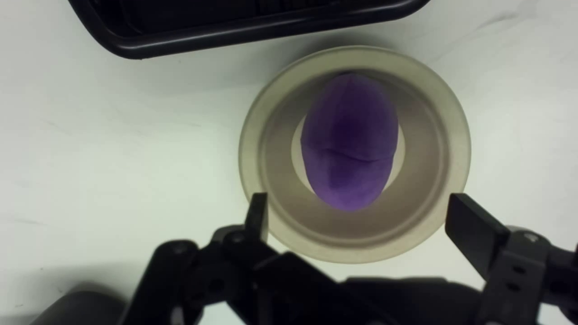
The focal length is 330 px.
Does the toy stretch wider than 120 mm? No.
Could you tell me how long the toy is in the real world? 83 mm.
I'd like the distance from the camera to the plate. 243 mm.
